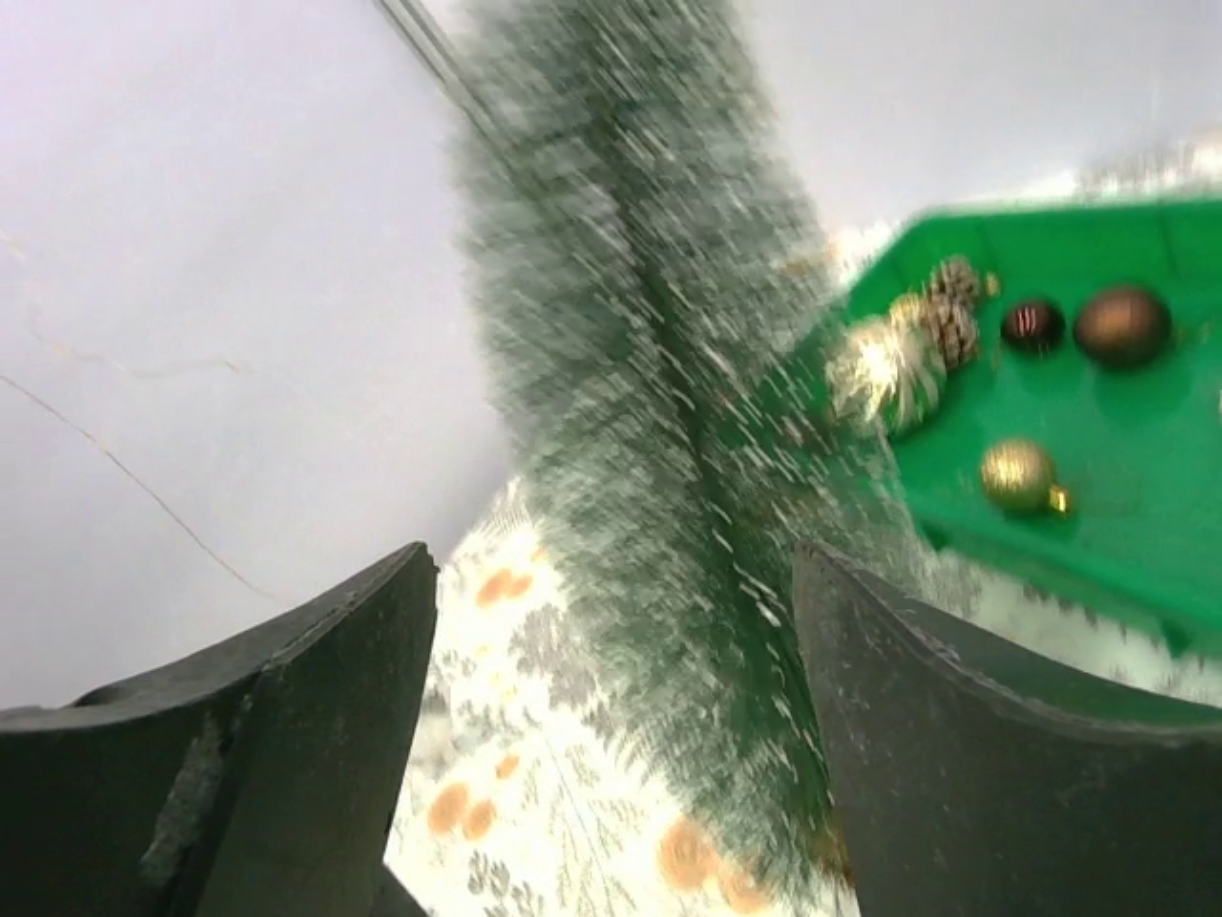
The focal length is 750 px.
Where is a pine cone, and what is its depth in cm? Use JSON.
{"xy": [957, 281], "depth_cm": 53.4}
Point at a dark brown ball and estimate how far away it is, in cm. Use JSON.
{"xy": [1121, 329], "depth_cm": 40.6}
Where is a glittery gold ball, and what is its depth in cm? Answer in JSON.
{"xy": [1016, 469], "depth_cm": 38.6}
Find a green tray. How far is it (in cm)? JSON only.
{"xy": [1135, 438], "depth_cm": 39.5}
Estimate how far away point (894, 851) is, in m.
0.096
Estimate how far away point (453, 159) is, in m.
0.891
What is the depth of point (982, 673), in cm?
8.1
